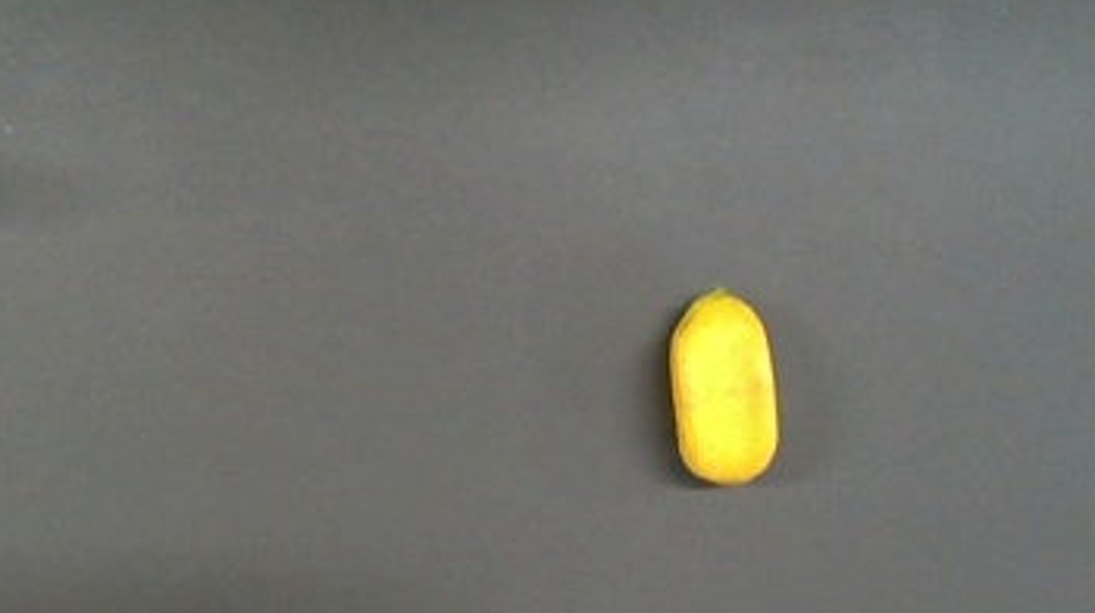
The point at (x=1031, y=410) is 0.000 m above the table.
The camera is 0.577 m above the table.
